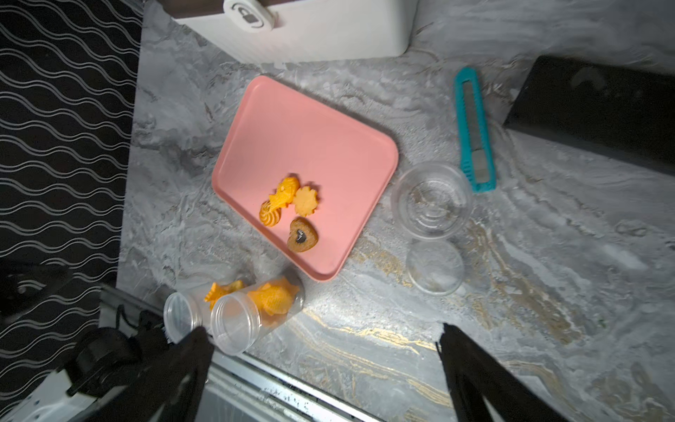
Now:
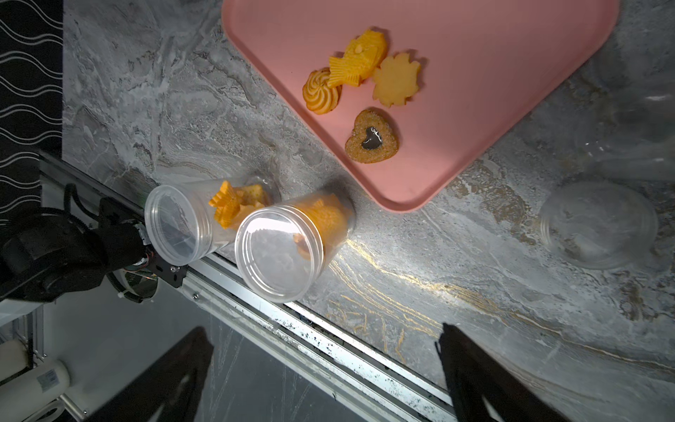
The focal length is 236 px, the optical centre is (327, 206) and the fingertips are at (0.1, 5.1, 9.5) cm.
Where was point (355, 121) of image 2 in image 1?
[290, 228]
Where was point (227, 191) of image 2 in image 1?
[216, 289]
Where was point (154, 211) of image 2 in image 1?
[169, 310]
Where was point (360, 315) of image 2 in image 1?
[322, 370]
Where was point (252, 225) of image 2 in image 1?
[218, 308]
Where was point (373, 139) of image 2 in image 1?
[301, 236]
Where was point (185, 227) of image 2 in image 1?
[187, 319]
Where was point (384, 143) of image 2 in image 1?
[307, 237]
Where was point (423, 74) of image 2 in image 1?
[320, 193]
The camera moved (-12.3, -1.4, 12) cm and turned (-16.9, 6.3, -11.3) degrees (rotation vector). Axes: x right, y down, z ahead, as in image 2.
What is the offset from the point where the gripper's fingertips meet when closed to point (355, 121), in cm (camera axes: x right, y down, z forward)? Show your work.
Same point in image 1: (290, 228)
Lens distortion: small
Corrected for the turn = (290, 228) rotated by (16.9, -6.3, 11.3) degrees = (265, 147)
Shift in x = 265 − 355 = -90 px
Pixels from centre = 265 − 327 = -62 px
Depth = (focal length × move right − pixels from centre × move ahead) ÷ shift = (236 × (-12.3) − (-62) × 12) ÷ (-90) = (-2902.8 − (-744)) ÷ (-90) = -2158.8 ÷ (-90) = 24.0 cm
Right of the camera ≈ 2.9 cm
Down from the camera ≈ -8.0 cm
From the fingertips = (right, down, depth) − fingertips = (2.9, -8.0, 24.0) − (0.1, 5.1, 9.5) = (2.8, -13.1, 14.5) cm
If I closed now, would that point be between the fingertips? no
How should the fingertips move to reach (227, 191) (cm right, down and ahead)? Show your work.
Same point in image 1: (216, 289)
Lens distortion: small
Corrected for the turn = (216, 289) rotated by (16.9, -6.3, 11.3) degrees = (181, 193)
Shift in x = 181 − 227 = -46 px
Pixels from centre = 181 − 327 = -146 px
Depth = (focal length × move right − pixels from centre × move ahead) ÷ shift = (236 × (-12.3) − (-146) × 12) ÷ (-46) = (-2902.8 − (-1752)) ÷ (-46) = -1150.8 ÷ (-46) = 25.0 cm
Right of the camera = (x − centre x) × depth ÷ focal length = (227 − 327) × 25.0 ÷ 236 = -10.6 cm
Down from the camera = (y − centre y) × depth ÷ focal length = (191 − 206) × 25.0 ÷ 236 = -1.6 cm
From the fingertips = (right, down, depth) − fingertips = (-10.6, -1.6, 25.0) − (0.1, 5.1, 9.5) = (-10.7, -6.7, 15.5) cm
If I closed now, would that point be between the fingertips? no
